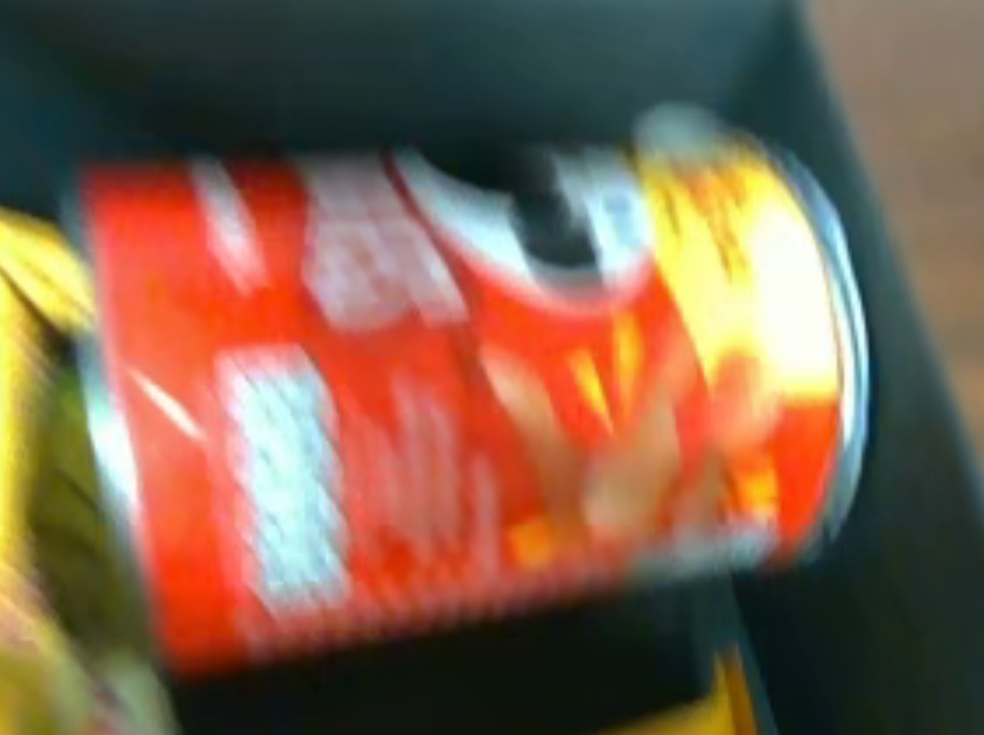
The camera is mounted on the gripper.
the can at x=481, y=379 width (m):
0.062
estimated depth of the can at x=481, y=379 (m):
0.142
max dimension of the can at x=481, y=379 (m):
0.101
